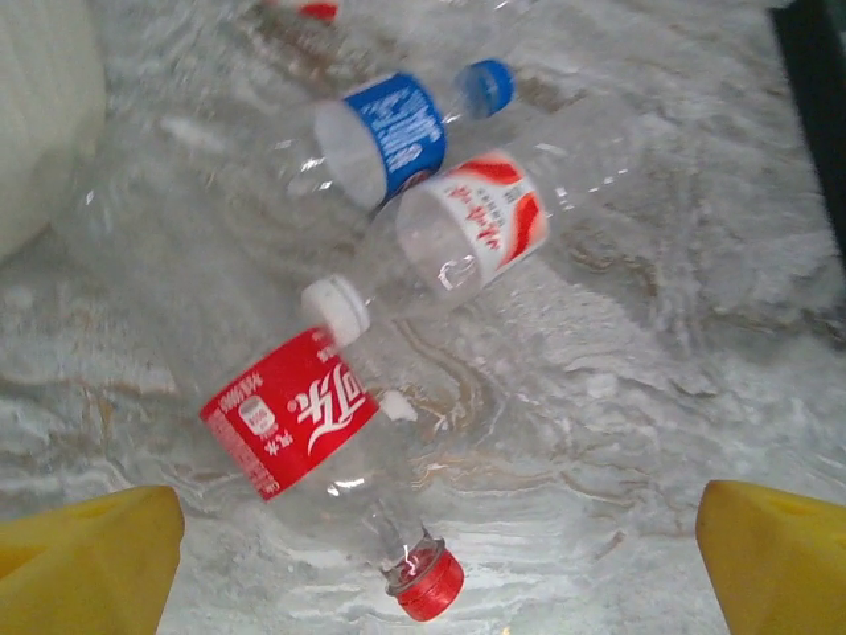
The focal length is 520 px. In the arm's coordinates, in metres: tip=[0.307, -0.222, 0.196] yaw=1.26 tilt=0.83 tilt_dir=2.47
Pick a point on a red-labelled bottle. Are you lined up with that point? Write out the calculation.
Red-labelled bottle: pixel (298, 423)
Going straight down, the gripper lands at: (321, 499)
Error right in the picture ≈ -0.014 m
Error up in the picture ≈ 0.027 m
Picture right, in the arm's axes = (cos(yaw), sin(yaw)) = (cos(1.26), sin(1.26)) = (0.306, 0.952)
Picture up, in the arm's axes = (-sin(yaw), cos(yaw)) = (-0.952, 0.306)
Move = error right × picture right + error up × picture up = -0.014 × (0.306, 0.952) + 0.027 × (-0.952, 0.306) = (-0.030, -0.005) m
New position = tip + move = (0.307, -0.222) + (-0.030, -0.005) = (0.277, -0.227) m
Length of the move = √((-0.030)² + (-0.005)²) = 0.030 m
Lined up (within 0.02 m)? 0.030 ≥ 0.02, so no
